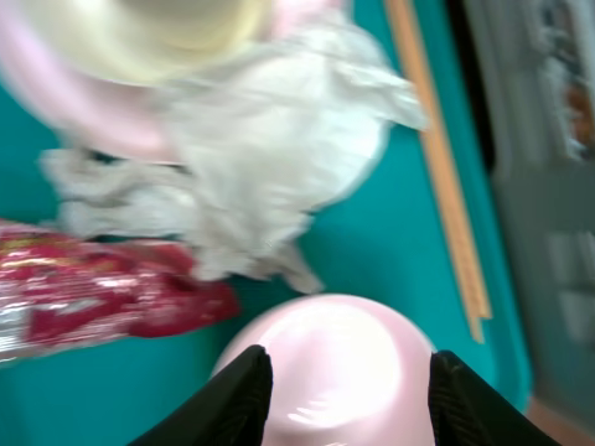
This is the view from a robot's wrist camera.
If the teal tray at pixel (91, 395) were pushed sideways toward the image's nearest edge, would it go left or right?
Left.
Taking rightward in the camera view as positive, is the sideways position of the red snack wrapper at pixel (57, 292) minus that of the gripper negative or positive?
Negative.
